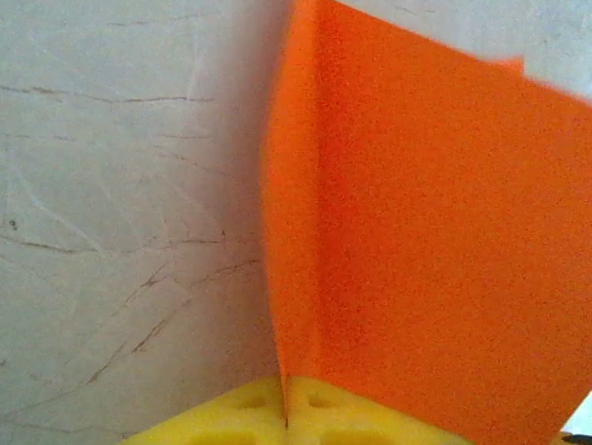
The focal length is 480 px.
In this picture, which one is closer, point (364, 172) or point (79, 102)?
point (79, 102)

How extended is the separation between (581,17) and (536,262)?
146 mm

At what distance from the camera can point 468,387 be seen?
103mm

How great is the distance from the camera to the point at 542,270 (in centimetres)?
9.3

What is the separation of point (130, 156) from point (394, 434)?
0.059 metres

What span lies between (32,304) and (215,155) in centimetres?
4.0

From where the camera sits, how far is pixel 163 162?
0.083 meters

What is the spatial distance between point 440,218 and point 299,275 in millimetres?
31

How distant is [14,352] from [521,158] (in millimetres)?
93

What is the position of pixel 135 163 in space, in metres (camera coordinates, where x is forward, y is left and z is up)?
(0.080, 0.027, 0.010)

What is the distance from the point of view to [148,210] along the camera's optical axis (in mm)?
83

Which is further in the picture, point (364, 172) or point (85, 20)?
point (364, 172)

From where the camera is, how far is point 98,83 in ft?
0.240

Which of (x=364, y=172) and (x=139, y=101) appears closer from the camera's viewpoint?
(x=139, y=101)

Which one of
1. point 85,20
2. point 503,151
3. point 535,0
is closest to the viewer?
point 85,20

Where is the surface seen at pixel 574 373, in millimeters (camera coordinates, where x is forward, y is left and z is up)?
(98, -56, -31)

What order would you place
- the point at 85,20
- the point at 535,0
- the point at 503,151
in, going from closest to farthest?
1. the point at 85,20
2. the point at 503,151
3. the point at 535,0

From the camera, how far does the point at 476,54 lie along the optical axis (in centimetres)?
14.3

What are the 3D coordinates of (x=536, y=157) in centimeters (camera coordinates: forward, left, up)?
(8.9, -4.4, 1.2)

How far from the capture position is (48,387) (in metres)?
0.077

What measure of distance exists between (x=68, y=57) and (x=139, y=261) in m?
0.035

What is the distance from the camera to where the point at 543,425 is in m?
0.104

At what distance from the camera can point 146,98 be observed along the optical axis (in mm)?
79
